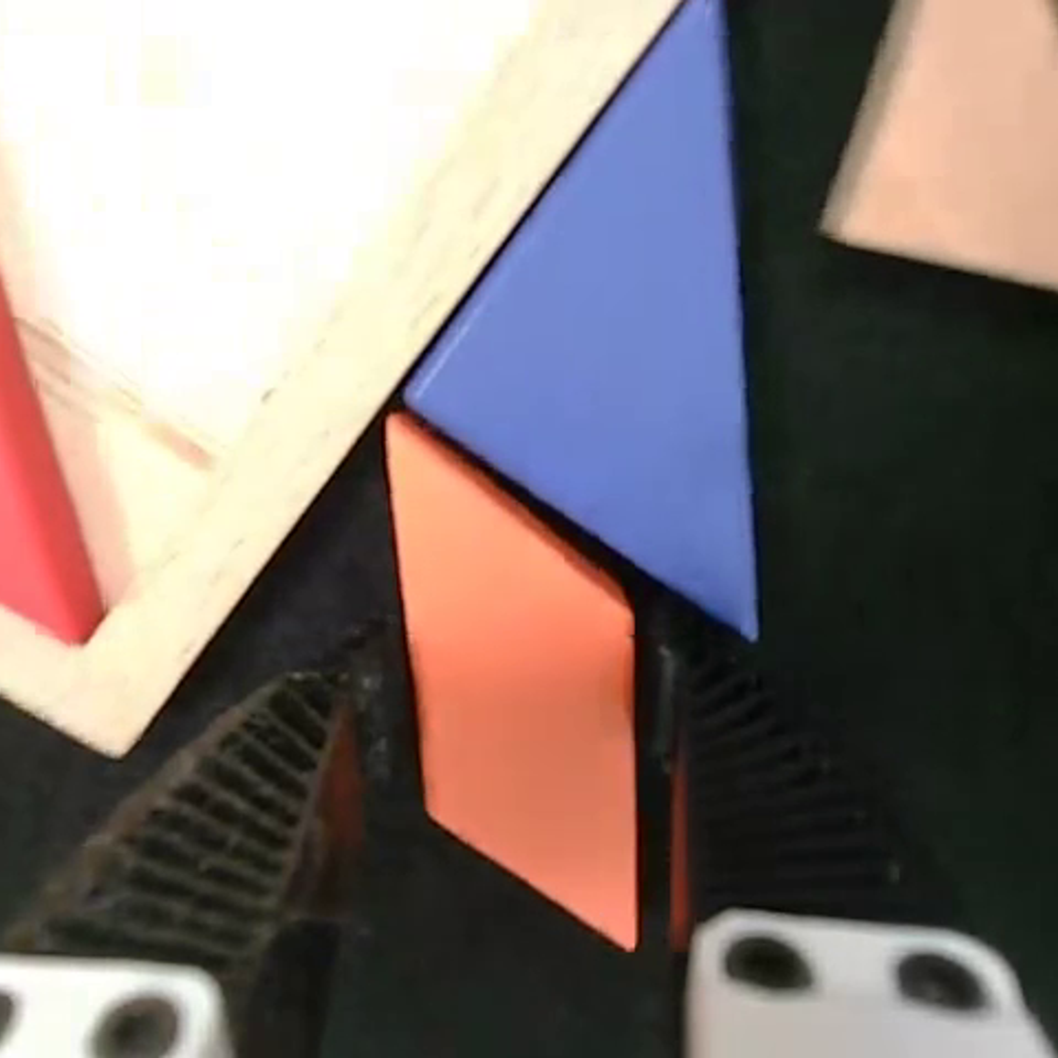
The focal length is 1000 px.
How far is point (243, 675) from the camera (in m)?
0.12
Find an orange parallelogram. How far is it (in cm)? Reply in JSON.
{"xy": [516, 728], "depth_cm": 12.0}
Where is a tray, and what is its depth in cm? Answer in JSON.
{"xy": [263, 530], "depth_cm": 10.8}
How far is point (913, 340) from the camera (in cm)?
10.8
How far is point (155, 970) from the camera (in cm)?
7.6
